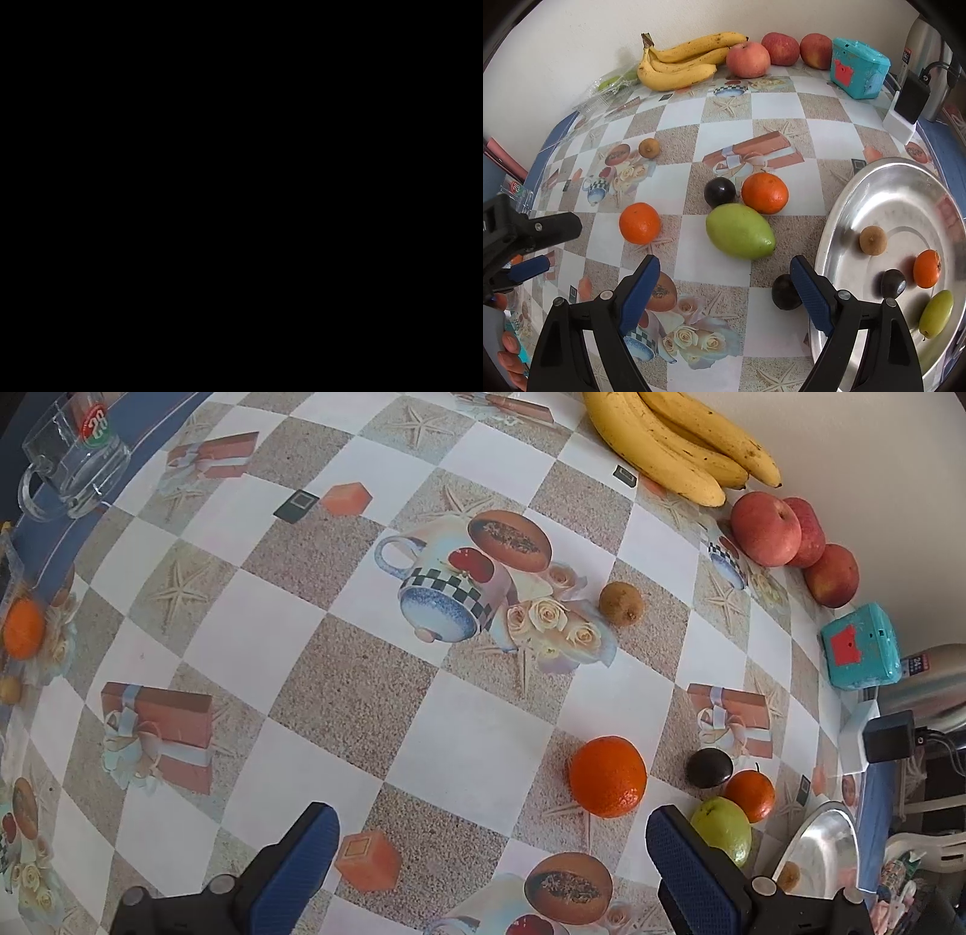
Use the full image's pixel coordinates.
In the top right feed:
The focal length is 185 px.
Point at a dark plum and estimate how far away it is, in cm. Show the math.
Position in the image: (719, 192)
Opposite edges: (703, 196), (735, 187)
Span in pixels = sqrt((735 - 703)**2 + (196 - 187)**2) = 33 px
True span ~ 2.7 cm
Depth = focal length * true span / span in pixels = 185 * 2.7 / 33 = 15.1 cm
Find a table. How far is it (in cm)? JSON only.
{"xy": [785, 120], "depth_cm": 19.4}
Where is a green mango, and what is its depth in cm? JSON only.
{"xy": [740, 231], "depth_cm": 12.3}
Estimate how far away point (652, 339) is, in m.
0.130
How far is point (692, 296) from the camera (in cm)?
14.2
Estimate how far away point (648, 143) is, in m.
0.197
